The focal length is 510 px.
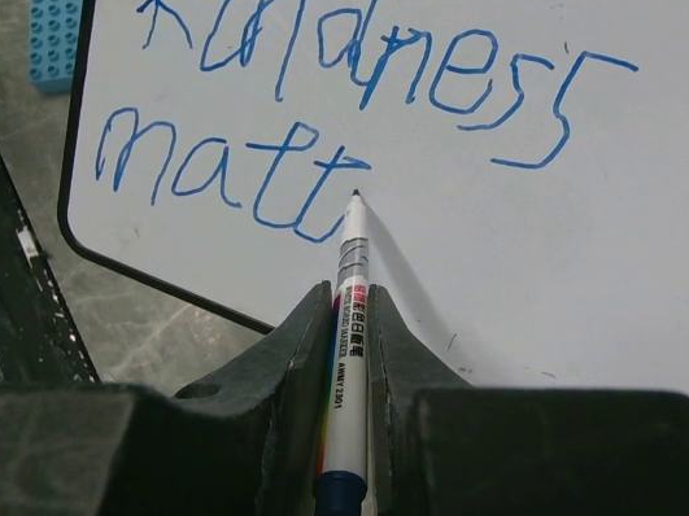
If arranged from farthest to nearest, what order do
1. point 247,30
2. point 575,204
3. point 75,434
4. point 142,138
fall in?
point 142,138, point 247,30, point 575,204, point 75,434

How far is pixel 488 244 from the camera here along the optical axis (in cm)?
20.0

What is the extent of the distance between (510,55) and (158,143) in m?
0.16

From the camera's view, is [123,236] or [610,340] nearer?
[610,340]

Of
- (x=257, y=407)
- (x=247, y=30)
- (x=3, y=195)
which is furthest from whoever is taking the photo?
(x=3, y=195)

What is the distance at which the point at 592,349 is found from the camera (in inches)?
7.78

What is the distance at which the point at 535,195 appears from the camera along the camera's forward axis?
19.1 cm

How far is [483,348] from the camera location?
21.0cm

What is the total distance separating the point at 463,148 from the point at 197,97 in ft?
0.38

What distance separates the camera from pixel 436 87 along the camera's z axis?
0.630ft

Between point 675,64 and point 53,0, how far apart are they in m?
0.52

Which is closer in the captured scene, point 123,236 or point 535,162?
point 535,162

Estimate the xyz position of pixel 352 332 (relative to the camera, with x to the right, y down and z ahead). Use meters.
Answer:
(0.002, 0.018, 0.124)

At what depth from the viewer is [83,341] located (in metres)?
0.43

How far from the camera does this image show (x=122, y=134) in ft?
0.78

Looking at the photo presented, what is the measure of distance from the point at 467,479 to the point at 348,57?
192mm

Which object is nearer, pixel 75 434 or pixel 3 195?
pixel 75 434

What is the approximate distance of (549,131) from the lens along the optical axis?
0.18 metres

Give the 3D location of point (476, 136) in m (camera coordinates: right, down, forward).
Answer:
(0.051, -0.047, 0.192)

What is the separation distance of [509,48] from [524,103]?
0.02 meters

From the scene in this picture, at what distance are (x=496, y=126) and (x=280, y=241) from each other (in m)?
0.10

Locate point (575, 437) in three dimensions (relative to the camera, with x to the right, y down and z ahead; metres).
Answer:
(0.015, 0.012, 0.033)

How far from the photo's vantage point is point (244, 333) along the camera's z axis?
1.388 ft
